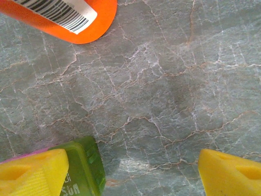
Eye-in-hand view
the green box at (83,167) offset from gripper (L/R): left 30 millimeters
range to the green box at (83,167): 96 millimeters
